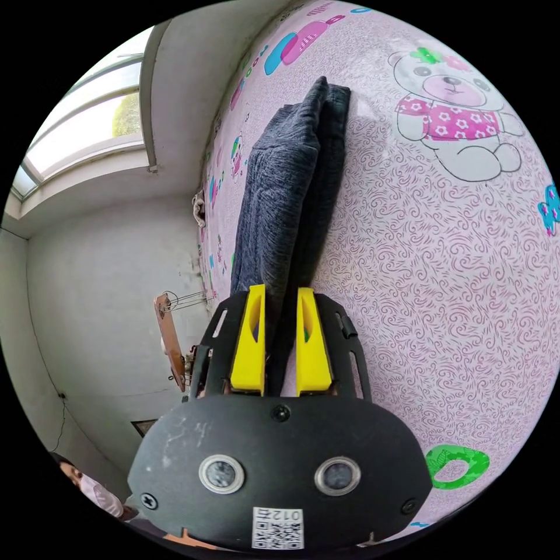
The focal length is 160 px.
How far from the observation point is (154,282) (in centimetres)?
152.0

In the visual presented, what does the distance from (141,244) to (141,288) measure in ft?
1.636

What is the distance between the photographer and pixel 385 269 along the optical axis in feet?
0.358

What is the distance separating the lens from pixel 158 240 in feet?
4.987

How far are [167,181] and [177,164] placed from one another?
29.1 centimetres

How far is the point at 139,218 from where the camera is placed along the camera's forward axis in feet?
4.472

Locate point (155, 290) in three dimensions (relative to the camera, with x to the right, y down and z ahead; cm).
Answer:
(-141.1, 5.3, 152.9)

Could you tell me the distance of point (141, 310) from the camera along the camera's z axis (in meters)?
1.437

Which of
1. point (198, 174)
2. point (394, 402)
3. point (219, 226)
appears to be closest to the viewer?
point (394, 402)

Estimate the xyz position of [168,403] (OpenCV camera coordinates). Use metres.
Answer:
(-1.513, 1.586, 1.539)

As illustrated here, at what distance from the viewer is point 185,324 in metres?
1.709

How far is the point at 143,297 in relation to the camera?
145.2cm

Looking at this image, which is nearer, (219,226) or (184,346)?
(219,226)

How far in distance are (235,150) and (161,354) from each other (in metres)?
2.125

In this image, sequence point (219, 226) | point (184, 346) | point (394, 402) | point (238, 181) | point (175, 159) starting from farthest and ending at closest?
point (184, 346), point (175, 159), point (219, 226), point (238, 181), point (394, 402)

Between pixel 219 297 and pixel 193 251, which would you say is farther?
pixel 193 251

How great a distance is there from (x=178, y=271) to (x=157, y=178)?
3.417ft

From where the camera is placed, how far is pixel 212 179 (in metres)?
0.799

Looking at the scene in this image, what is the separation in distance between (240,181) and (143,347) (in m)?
2.094

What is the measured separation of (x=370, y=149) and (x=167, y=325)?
1475mm

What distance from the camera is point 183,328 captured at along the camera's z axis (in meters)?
1.694

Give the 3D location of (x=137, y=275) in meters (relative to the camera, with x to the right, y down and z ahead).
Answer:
(-1.595, -0.117, 1.405)
